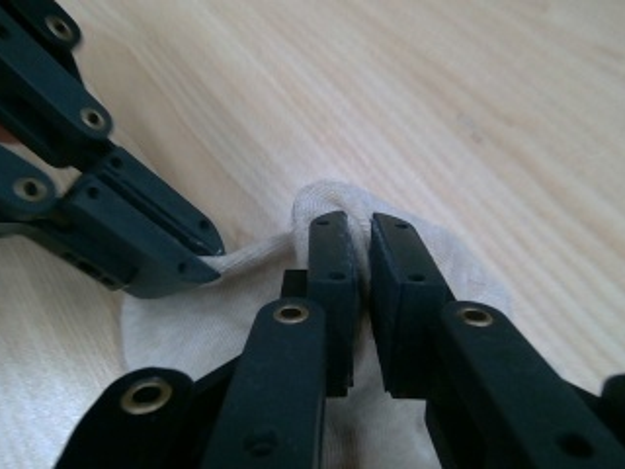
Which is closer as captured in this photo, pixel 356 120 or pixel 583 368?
pixel 583 368

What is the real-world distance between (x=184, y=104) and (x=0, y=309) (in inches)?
3.79

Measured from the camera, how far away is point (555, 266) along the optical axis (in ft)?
0.491

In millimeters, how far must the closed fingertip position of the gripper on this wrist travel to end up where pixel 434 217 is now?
56

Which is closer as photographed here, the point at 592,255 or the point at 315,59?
the point at 592,255

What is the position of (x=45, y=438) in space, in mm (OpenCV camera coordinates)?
(-68, 52, 109)

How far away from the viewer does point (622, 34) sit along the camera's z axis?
9.19 inches

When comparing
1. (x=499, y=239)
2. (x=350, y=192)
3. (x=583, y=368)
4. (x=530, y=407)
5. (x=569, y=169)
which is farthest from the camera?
(x=569, y=169)

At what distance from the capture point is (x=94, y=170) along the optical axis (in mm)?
103

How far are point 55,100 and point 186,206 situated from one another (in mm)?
38

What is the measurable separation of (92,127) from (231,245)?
56mm

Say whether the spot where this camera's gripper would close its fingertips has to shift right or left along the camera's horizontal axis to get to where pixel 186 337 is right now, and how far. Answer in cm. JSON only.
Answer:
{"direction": "left", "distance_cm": 4.4}

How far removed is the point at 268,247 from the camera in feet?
0.360

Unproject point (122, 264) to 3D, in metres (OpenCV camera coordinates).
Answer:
(-0.047, 0.008, 0.107)

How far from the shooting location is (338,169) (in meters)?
0.163

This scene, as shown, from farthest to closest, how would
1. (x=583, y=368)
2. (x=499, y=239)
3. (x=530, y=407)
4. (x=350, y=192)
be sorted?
(x=499, y=239) > (x=583, y=368) > (x=350, y=192) > (x=530, y=407)

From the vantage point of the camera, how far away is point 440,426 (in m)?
0.068

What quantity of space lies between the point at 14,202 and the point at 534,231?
0.522ft

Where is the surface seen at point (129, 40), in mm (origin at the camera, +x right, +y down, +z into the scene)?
(-80, -86, 188)

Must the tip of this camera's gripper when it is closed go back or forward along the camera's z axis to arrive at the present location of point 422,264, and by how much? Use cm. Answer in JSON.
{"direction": "back", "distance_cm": 3.6}

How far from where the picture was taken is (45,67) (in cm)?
9.7

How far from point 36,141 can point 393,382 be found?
0.322ft

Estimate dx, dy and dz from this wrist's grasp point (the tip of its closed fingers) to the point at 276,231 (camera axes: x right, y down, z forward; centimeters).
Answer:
(-2.4, -0.7, 3.4)

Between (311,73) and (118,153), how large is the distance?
0.108m

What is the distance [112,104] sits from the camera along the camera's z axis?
16.8 cm

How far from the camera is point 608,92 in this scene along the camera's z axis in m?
0.205

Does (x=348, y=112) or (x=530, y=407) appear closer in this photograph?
(x=530, y=407)
